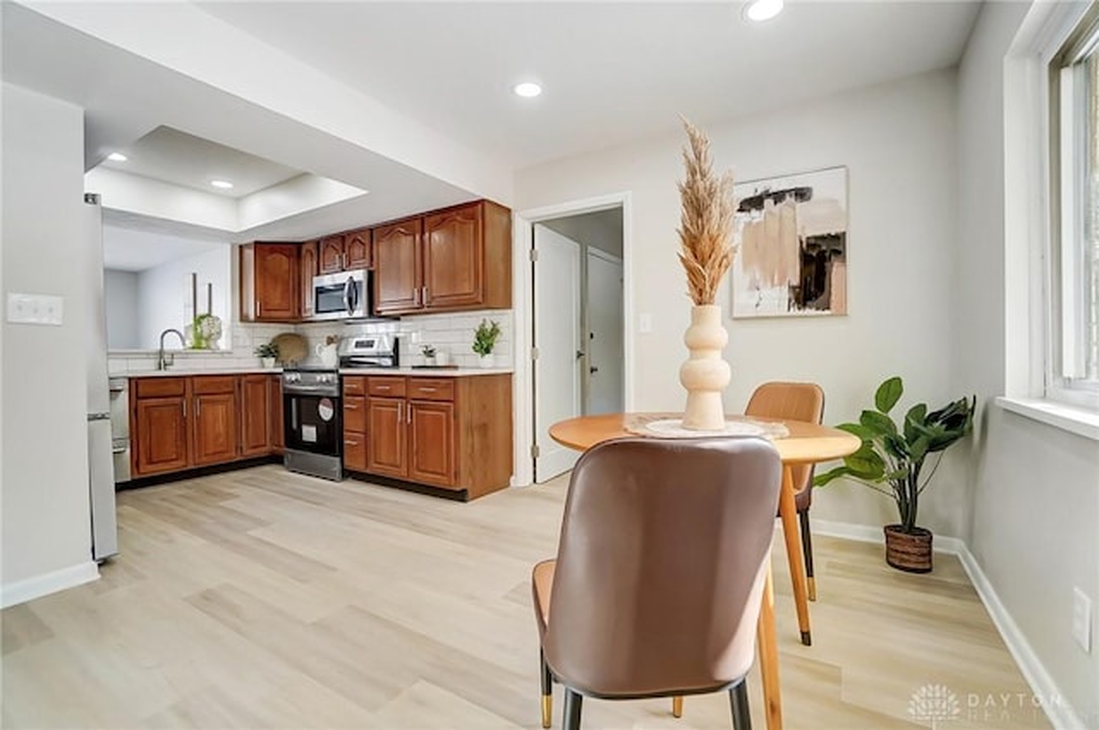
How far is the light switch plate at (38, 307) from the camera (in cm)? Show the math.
Endpoints: (6, 307), (64, 310)
Actual span ≈ 24.5 cm
Apparent span = sqrt((64 - 6)^2 + (310 - 307)^2) = 58 px
Focal length ≈ 480 px
Distance from the camera = focal length * actual span / apparent span = 480 * 24.5 / 58 = 202.8 cm
